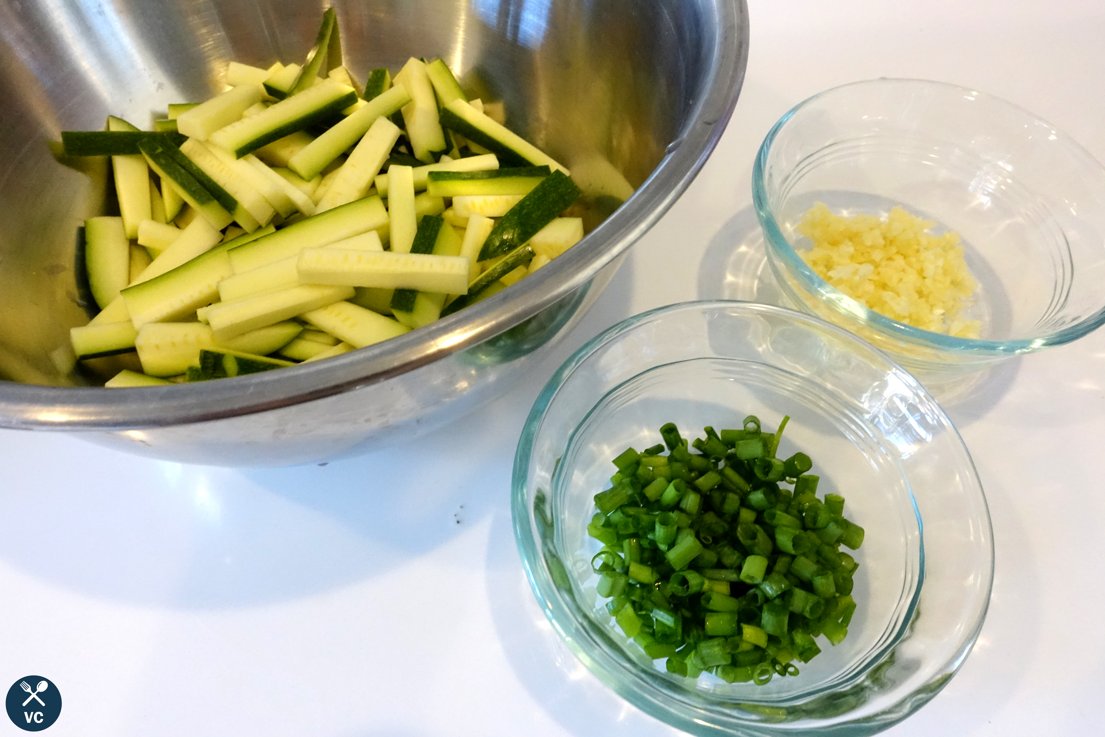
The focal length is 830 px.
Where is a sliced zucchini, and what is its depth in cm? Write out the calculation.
Location: (383, 269)
Edges: (297, 264), (467, 275)
Size in pixels = sqrt((467 - 297)**2 + (275 - 264)**2) = 170 px
Real size ~ 4.5 cm
Distance = focal length * real size / size in pixels = 830 * 4.5 / 170 = 22.0 cm
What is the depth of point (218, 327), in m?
0.22
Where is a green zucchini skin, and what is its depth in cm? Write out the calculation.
Location: (113, 141)
Edges: (62, 144), (186, 138)
Size in pixels = sqrt((186 - 62)**2 + (144 - 138)**2) = 124 px
Real size ~ 3.9 cm
Distance = focal length * real size / size in pixels = 830 * 3.9 / 124 = 26.1 cm
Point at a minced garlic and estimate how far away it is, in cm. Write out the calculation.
Location: (893, 266)
Edges: (800, 222), (981, 324)
Size in pixels = sqrt((981 - 800)**2 + (324 - 222)**2) = 208 px
Real size ~ 6.5 cm
Distance = focal length * real size / size in pixels = 830 * 6.5 / 208 = 25.9 cm
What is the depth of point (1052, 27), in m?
0.34
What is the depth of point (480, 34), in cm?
29.7
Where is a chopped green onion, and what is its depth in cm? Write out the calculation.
Location: (724, 555)
Edges: (611, 477), (843, 634)
Size in pixels = sqrt((843 - 611)**2 + (634 - 477)**2) = 280 px
Real size ~ 7.1 cm
Distance = focal length * real size / size in pixels = 830 * 7.1 / 280 = 21.0 cm
